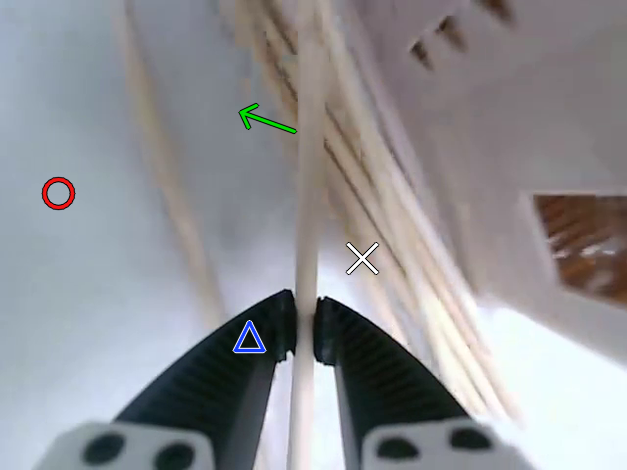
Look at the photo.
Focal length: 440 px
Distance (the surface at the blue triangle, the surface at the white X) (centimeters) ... 5.4
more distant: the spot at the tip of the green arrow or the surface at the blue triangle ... spot at the tip of the green arrow
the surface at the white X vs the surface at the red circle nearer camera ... surface at the red circle
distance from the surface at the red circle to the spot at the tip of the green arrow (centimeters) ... 5.8
